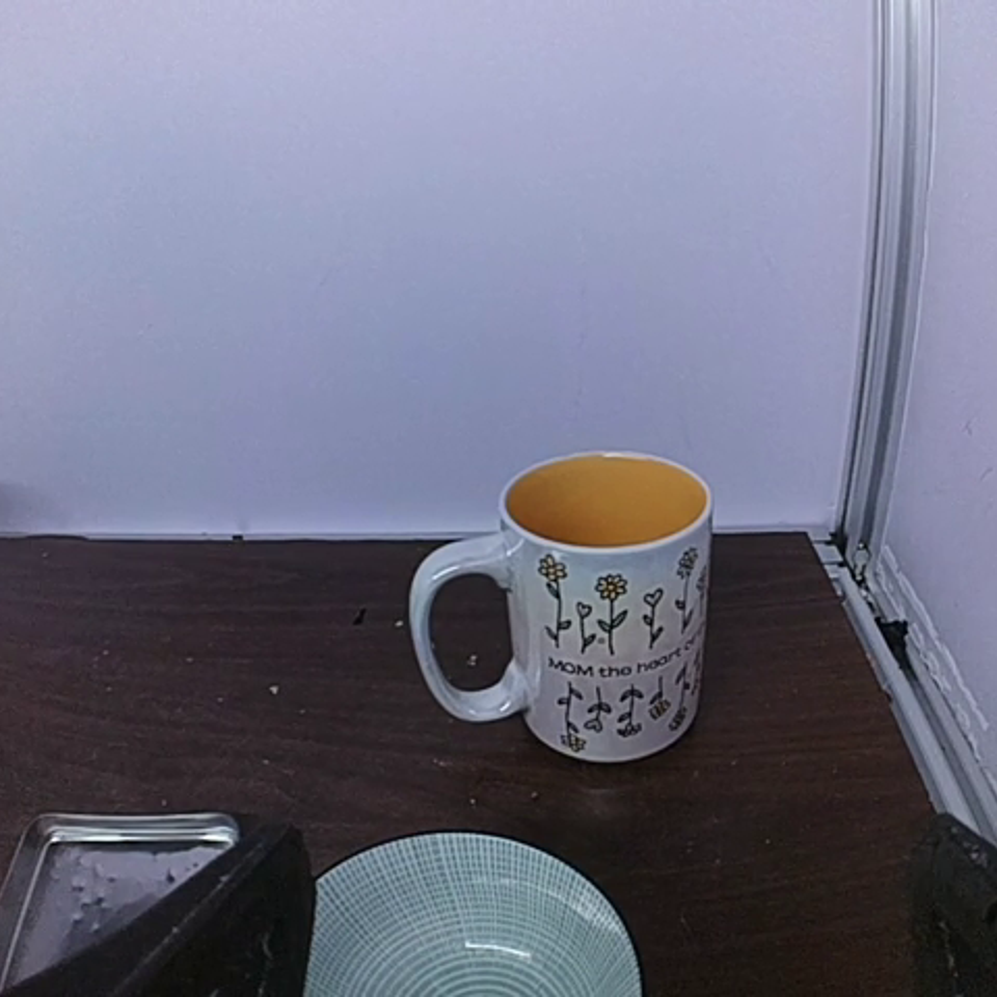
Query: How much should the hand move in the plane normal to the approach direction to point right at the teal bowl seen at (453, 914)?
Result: Left 5.0 cm; down 12.5 cm
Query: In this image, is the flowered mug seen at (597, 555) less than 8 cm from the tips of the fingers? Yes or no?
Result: No
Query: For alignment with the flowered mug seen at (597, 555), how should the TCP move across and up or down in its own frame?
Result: Left 0.2 cm; down 3.3 cm
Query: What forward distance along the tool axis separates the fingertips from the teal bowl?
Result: About 6.8 cm
